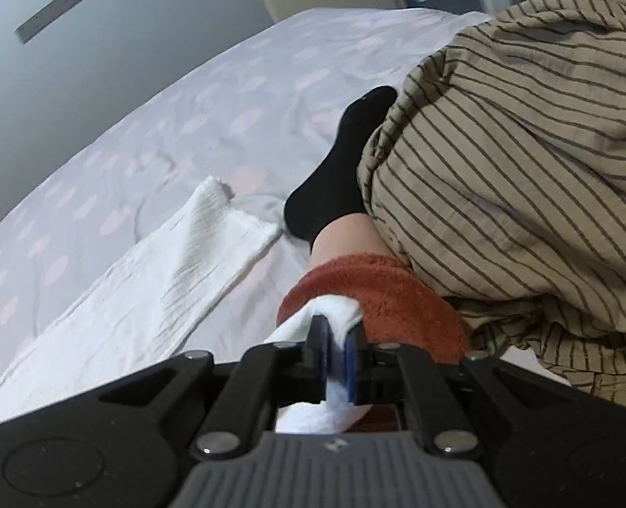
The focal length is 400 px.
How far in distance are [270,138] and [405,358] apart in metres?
0.56

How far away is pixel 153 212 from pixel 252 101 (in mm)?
309

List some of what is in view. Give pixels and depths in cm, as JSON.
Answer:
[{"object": "rust-orange fleece trouser leg", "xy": [378, 293], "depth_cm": 25.4}]

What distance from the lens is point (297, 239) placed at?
16.95 inches

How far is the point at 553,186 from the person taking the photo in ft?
0.67

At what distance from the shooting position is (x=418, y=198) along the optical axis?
0.882 feet

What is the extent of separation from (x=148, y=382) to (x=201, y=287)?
0.37 m

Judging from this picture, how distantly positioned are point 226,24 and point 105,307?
5.805 feet

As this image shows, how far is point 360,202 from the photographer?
38.1 cm

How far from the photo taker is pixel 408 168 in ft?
0.90

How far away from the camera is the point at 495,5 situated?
1454 millimetres

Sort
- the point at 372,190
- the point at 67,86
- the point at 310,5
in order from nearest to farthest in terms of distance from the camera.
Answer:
the point at 372,190 → the point at 67,86 → the point at 310,5

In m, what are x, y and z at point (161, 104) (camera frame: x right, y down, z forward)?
(-0.437, -0.417, 1.035)

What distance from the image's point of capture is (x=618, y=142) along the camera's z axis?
167 millimetres

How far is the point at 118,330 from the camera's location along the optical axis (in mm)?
438

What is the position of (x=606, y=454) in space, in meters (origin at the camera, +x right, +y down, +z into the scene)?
(0.045, 0.033, 0.045)

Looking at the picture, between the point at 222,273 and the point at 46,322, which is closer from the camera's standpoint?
the point at 222,273

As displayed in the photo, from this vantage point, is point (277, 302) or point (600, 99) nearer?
point (600, 99)
